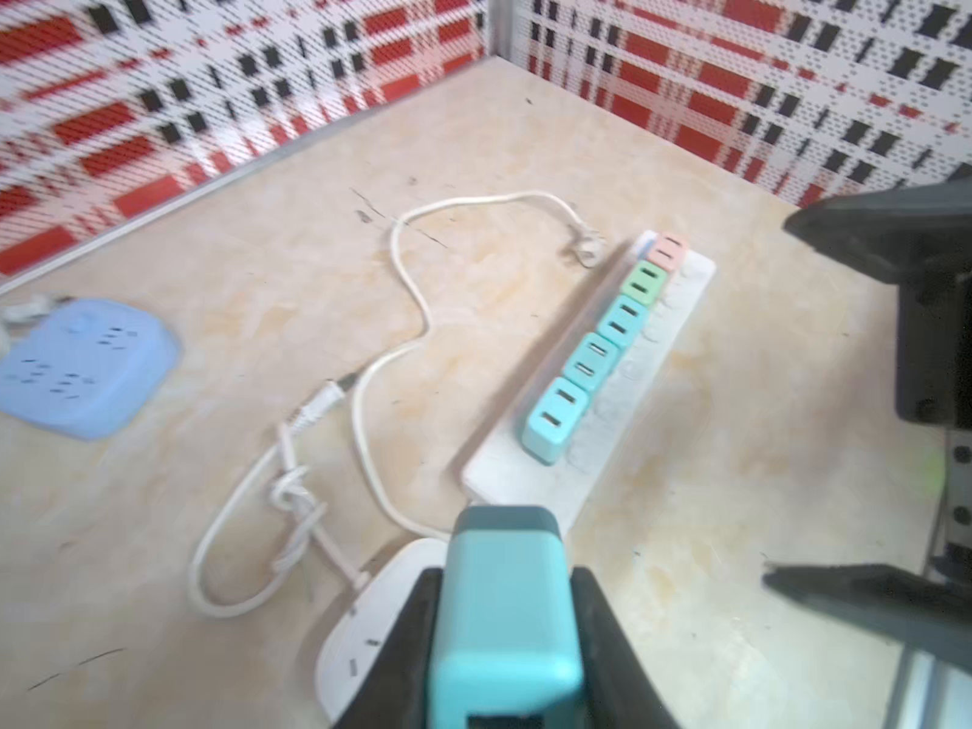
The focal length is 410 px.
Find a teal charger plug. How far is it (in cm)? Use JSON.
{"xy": [506, 649], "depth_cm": 6.8}
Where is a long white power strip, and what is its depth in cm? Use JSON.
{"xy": [506, 477], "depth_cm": 27.8}
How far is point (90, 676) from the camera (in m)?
0.237
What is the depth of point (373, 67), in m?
0.587
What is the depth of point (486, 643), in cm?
6.8
